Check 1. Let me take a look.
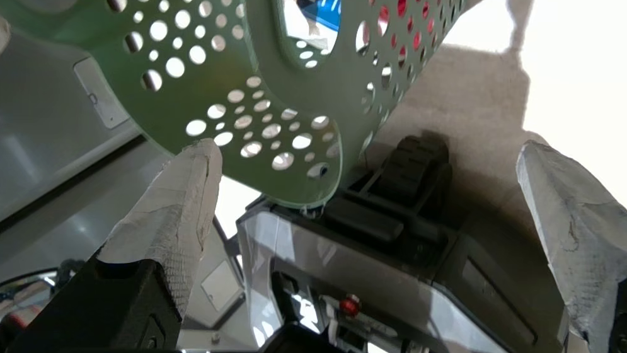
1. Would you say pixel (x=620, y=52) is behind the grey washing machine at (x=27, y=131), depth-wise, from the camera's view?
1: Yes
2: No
2
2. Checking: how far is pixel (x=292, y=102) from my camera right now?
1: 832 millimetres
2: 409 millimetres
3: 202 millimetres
3
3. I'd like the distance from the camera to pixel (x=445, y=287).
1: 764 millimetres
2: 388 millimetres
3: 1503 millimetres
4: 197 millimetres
2
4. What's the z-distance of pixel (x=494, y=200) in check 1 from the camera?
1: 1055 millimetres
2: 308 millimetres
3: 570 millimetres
3
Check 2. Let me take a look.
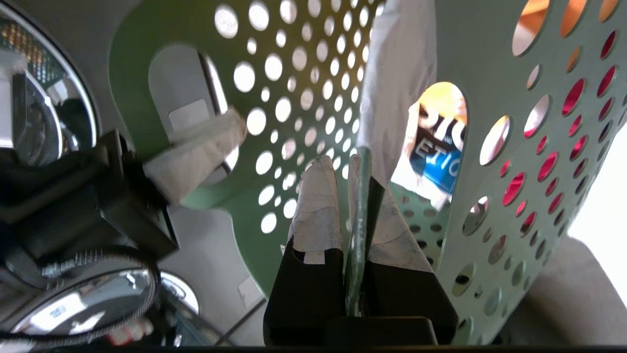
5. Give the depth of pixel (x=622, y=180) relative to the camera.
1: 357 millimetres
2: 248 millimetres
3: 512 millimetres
1
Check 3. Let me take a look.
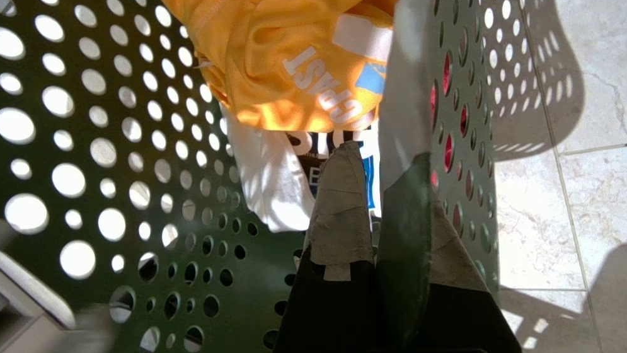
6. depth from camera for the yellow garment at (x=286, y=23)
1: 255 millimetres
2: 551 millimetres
1
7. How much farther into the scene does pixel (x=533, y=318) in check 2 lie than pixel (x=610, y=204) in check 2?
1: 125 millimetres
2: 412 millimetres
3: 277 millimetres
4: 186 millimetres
1
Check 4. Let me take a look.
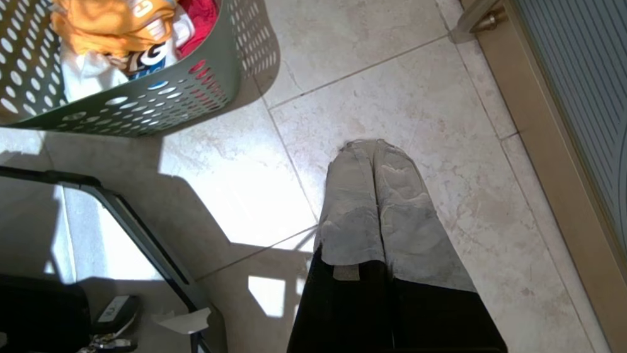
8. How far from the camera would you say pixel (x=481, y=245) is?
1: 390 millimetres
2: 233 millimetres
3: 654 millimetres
3
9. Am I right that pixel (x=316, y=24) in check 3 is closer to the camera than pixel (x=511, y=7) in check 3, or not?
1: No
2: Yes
2
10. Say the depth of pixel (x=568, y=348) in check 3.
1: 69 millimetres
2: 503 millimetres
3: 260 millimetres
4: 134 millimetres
2
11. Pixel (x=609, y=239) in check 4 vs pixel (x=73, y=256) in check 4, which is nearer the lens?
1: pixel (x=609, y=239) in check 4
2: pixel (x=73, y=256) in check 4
2
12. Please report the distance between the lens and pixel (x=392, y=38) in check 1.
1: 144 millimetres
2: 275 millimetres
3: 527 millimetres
2
